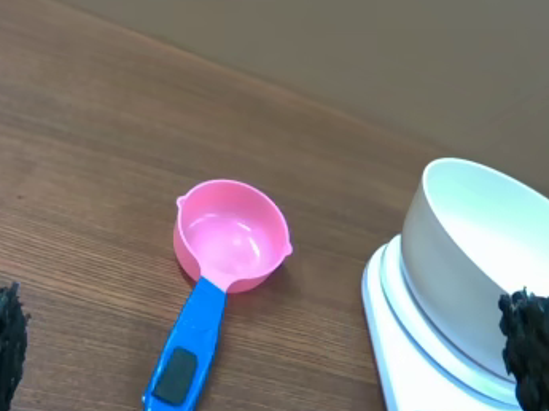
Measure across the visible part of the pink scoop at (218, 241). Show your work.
Real span: about 7.8 cm
Edge pixels: (182, 267), (273, 202)
Apparent span = sqrt((273 - 182)^2 + (267 - 202)^2) = 112 px
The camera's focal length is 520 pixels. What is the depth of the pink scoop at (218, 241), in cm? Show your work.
Depth = focal length * real span / apparent span = 520 * 7.8 / 112 = 36.2 cm
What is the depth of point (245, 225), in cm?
36.9
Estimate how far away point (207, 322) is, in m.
0.277
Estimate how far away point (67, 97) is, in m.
0.433
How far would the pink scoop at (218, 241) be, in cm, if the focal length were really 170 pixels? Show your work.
Depth = focal length * real span / apparent span = 170 * 7.8 / 112 = 11.8 cm
